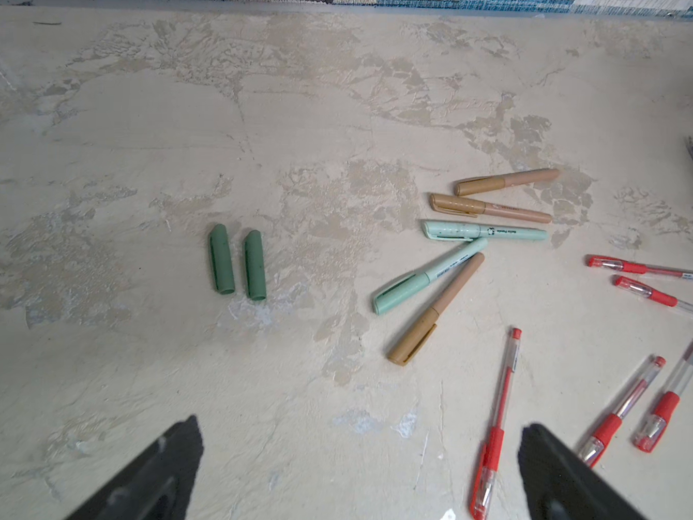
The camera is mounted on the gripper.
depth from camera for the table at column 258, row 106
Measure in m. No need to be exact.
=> The depth is 0.37 metres.
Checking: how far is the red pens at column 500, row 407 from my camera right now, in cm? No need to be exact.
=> I'd say 30 centimetres.
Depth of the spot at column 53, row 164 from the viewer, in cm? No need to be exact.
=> The camera is 32 centimetres from the spot at column 53, row 164.
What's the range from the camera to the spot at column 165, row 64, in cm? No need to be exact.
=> 37 centimetres, roughly.
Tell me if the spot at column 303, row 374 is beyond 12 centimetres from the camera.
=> Yep
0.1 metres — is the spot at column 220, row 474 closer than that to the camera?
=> Nope
